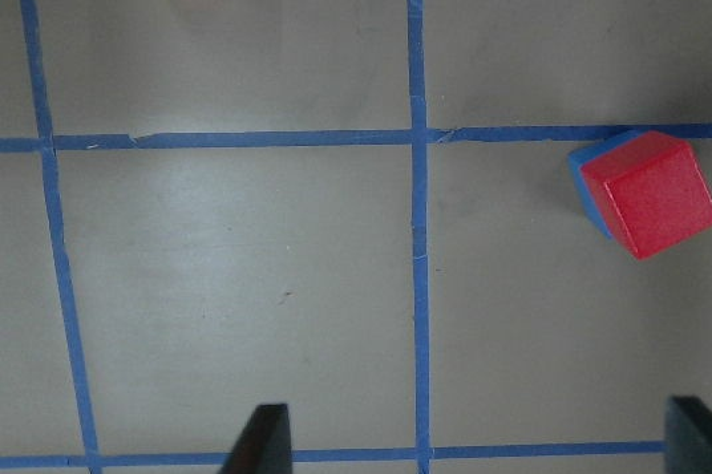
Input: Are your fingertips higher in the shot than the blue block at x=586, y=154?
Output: no
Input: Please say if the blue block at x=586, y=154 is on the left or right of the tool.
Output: right
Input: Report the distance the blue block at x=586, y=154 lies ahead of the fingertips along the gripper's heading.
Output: 24.3 centimetres
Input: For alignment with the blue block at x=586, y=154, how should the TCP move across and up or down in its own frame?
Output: right: 8.9 centimetres / up: 5.5 centimetres
